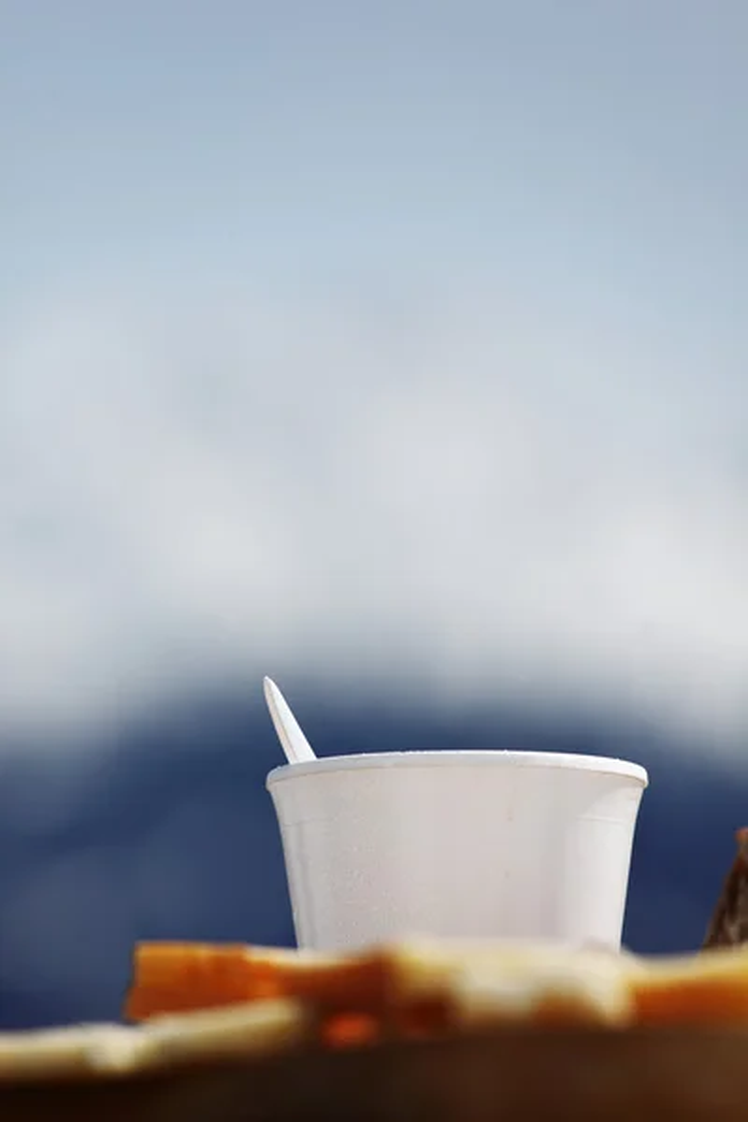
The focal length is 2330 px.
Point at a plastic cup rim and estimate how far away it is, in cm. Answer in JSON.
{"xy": [460, 762], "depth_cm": 65.2}
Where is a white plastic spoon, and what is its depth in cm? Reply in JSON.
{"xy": [287, 726], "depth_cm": 72.7}
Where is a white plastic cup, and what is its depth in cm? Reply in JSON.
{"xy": [459, 846], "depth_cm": 65.6}
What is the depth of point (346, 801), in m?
0.665
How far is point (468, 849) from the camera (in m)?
0.655
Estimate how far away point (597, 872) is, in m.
0.670
